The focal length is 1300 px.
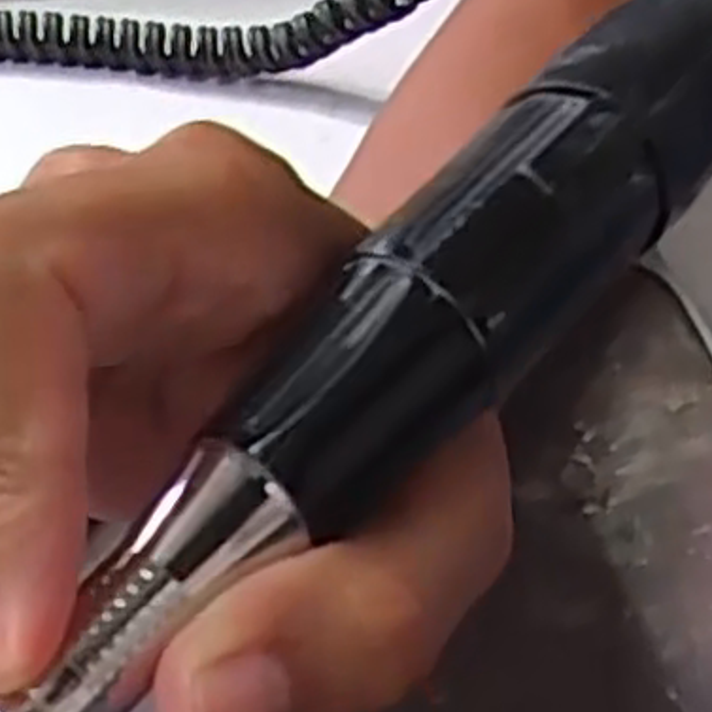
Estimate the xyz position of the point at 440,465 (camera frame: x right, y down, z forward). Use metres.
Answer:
(0.010, 0.014, 0.164)

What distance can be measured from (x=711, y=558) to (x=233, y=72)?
0.667ft

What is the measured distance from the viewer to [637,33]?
0.188 metres

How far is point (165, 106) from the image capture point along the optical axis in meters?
0.387

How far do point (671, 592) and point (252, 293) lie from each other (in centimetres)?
12.5

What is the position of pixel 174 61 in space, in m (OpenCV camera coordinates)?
(-0.053, -0.086, 0.386)

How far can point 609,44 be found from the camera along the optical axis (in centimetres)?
18.6

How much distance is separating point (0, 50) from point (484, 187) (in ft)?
0.869

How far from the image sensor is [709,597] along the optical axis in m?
0.247

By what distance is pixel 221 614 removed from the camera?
5.48 inches

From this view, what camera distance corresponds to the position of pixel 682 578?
251mm

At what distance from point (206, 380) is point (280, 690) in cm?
4.5

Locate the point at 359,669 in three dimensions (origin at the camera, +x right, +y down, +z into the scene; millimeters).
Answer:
(0, 35, 142)

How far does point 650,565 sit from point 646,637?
1.9cm

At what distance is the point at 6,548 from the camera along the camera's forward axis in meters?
0.129

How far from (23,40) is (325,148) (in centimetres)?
9.9

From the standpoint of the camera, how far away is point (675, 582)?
0.250 meters

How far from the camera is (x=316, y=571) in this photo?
14.5cm
